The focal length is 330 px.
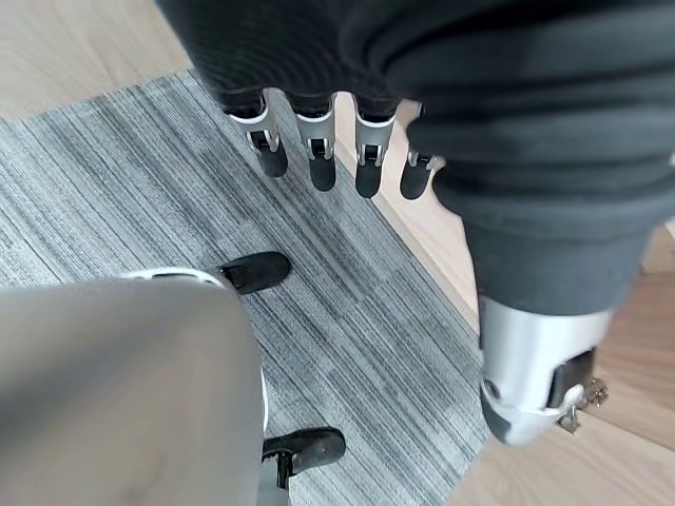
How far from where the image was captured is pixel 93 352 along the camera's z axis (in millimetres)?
140

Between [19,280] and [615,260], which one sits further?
[19,280]

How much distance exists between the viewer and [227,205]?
616 mm

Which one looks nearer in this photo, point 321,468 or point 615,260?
point 615,260

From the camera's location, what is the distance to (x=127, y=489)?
5.00 inches

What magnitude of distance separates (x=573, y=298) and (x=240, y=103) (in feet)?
0.375

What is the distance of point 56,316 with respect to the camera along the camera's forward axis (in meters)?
0.144

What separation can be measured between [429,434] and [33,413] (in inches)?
26.44

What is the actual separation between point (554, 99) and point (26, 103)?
0.708 metres

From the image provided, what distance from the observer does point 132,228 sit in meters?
0.587

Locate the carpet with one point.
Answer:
(158, 201)

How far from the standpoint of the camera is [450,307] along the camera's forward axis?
2.236 feet

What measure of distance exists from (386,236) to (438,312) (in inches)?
7.41

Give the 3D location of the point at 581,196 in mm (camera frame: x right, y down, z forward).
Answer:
(34, -11, 48)

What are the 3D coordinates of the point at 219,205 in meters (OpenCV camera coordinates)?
(-0.230, -0.123, 0.613)

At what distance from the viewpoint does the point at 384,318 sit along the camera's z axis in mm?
657

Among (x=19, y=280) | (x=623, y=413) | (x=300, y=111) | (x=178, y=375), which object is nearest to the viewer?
(x=300, y=111)

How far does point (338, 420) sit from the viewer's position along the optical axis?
0.630m
